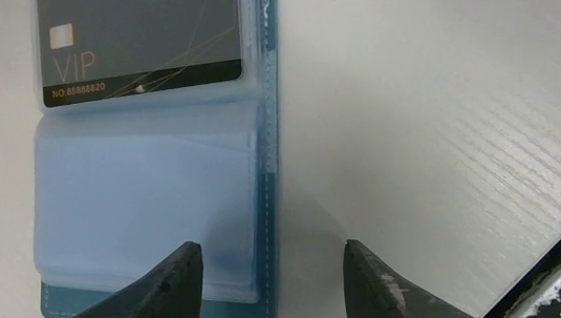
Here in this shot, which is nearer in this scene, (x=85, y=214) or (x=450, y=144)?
(x=450, y=144)

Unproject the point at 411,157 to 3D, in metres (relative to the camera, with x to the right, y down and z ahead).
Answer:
(0.042, 0.000, 0.146)

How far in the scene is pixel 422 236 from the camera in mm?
143

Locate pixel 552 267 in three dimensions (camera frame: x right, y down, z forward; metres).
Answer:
(0.080, 0.032, 0.131)

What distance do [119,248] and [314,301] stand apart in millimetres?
76

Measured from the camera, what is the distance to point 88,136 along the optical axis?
0.173 metres

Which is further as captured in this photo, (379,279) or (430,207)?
(430,207)

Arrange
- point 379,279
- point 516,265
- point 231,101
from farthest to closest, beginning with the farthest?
point 231,101 > point 516,265 > point 379,279

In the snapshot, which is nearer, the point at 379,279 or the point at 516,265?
the point at 379,279

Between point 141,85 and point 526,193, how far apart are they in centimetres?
13.4

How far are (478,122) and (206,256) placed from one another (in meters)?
0.100

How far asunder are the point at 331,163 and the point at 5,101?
0.150 meters

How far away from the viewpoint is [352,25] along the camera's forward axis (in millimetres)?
155

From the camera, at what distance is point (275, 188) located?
0.519 ft

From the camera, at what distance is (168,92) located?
164 mm

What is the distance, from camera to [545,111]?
0.442 feet

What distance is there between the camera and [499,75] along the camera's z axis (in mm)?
139

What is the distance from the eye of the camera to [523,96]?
137 millimetres

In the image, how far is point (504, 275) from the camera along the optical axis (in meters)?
0.135

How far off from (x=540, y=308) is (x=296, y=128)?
9.4cm

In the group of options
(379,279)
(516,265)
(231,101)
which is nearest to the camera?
(379,279)

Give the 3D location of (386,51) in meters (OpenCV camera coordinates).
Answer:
(0.034, -0.034, 0.151)

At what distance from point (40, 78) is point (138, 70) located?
0.047 m
